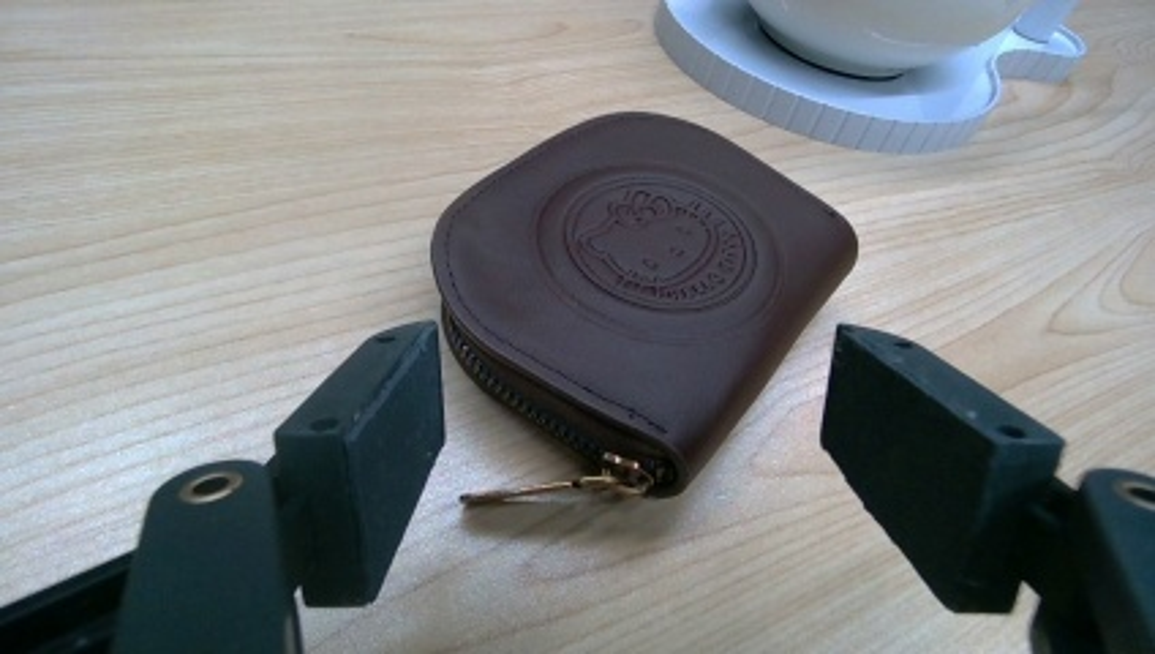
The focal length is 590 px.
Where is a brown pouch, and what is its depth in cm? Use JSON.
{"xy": [644, 262], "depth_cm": 14.6}
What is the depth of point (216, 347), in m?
0.141
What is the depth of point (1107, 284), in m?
0.215
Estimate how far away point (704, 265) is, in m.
0.148
